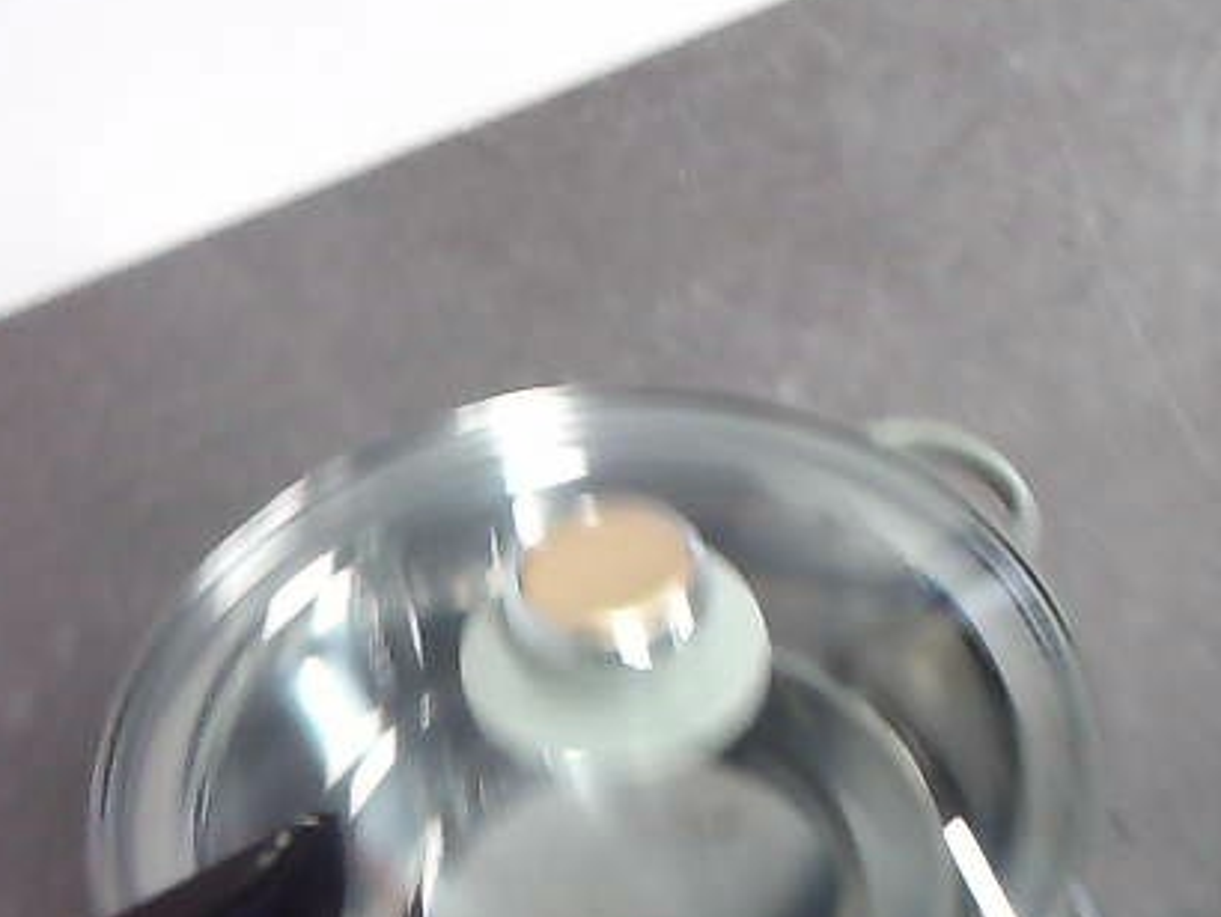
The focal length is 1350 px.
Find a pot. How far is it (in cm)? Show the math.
Position in the image: (674, 701)
Endpoints: (93, 836), (1088, 836)
Size in the image = 1088 - 93 = 995 px
True size: about 22.9 cm
Depth = focal length * true size / size in the image = 1350 * 22.9 / 995 = 31.1 cm
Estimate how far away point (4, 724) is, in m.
0.49
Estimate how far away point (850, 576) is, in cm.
39.4
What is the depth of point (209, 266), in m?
0.66
